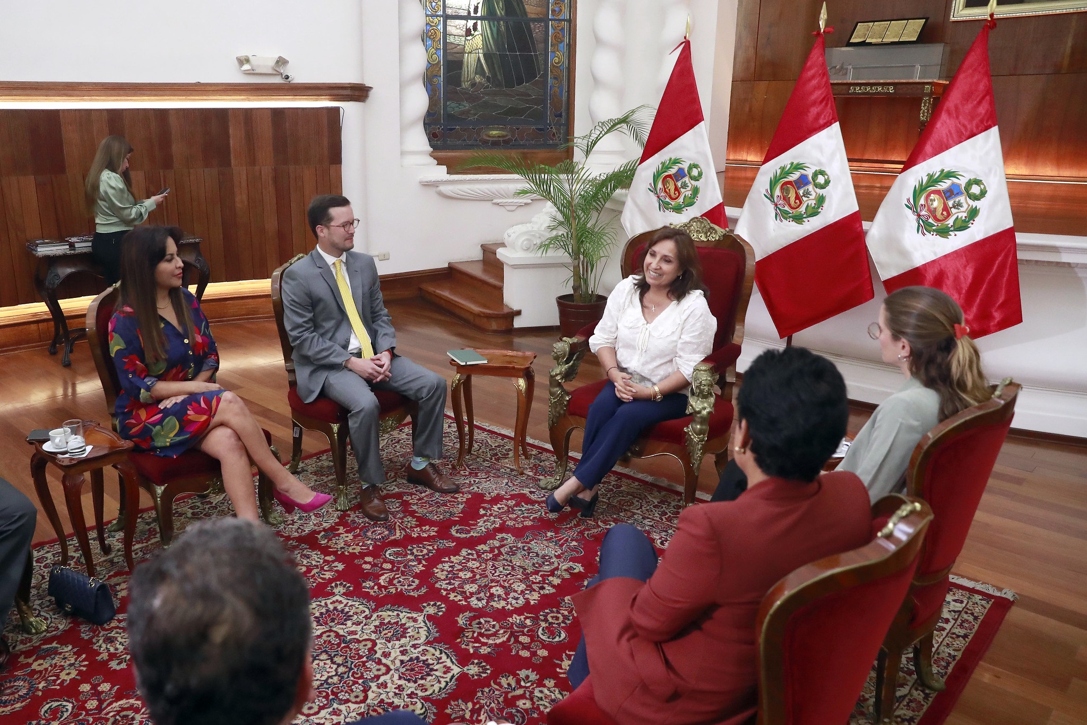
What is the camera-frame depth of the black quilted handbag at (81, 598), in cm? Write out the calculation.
Edges: (48, 581), (115, 609)
Actual span parallel to the image plane ≈ 23.8 cm
Span in pixels = √((115 - 48)² + (609 - 581)²) = 73 px
Focal length ≈ 850 px
Depth = focal length × actual span / span in pixels = 850 × 23.8 / 73 = 277.1 cm
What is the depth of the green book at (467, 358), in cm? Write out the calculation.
Edges: (450, 359), (485, 357)
Actual span parallel to the image plane ≈ 16.7 cm
Span in pixels = √((485 - 450)² + (359 - 357)²) = 35 px
Depth = focal length × actual span / span in pixels = 850 × 16.7 / 35 = 405.6 cm
